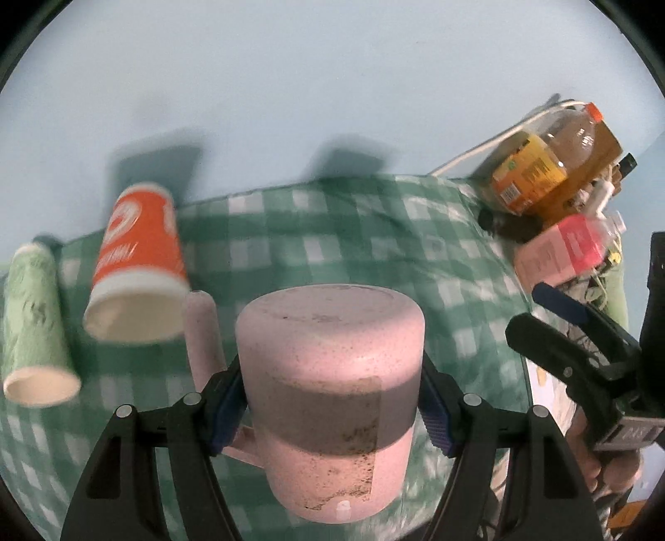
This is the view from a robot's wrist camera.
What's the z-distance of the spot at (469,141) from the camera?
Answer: 272 mm
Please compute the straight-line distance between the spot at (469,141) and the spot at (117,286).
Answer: 398 mm
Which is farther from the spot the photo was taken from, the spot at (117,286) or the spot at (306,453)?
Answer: the spot at (117,286)
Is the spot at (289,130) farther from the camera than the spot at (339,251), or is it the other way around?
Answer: the spot at (339,251)
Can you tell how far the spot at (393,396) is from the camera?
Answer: 79 mm
